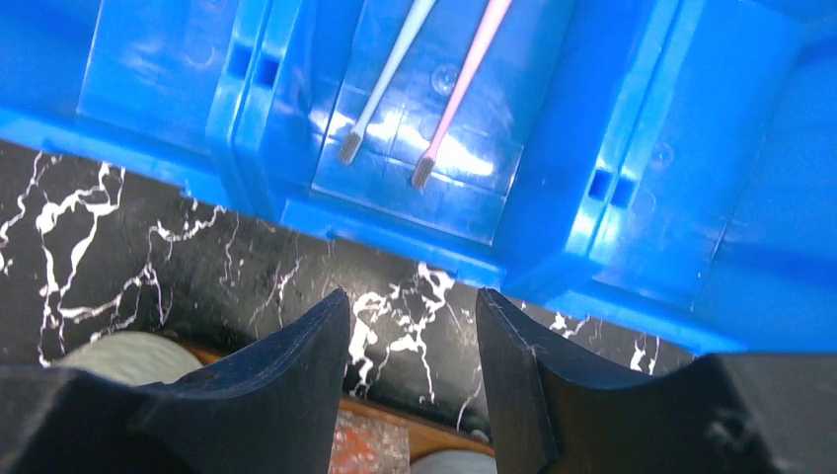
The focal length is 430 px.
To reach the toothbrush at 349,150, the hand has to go left.
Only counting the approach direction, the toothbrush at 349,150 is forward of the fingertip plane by 138 millimetres.
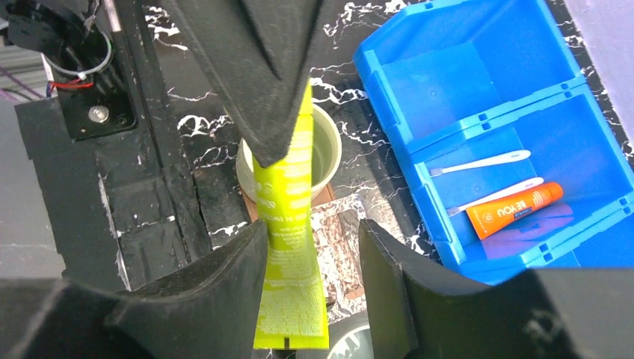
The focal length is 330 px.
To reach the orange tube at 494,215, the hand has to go right.
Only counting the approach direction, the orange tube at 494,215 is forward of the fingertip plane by 164 millimetres.
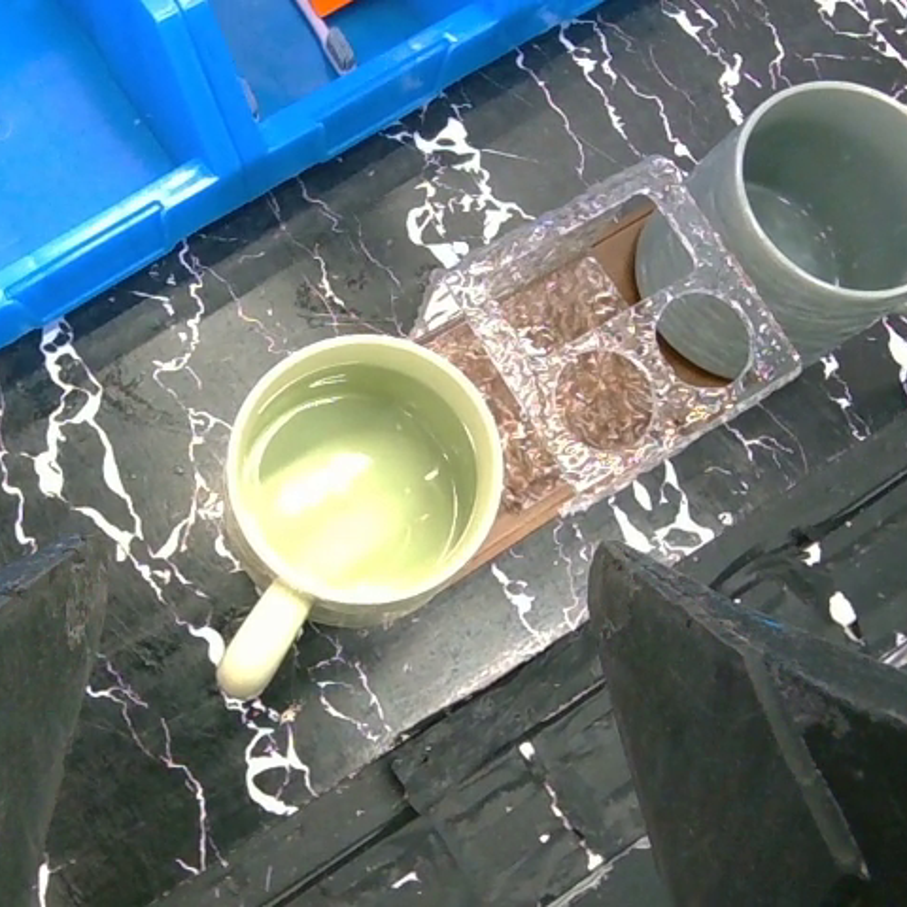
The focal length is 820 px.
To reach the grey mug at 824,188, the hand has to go right.
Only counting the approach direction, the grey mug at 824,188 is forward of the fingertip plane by 245 millimetres.
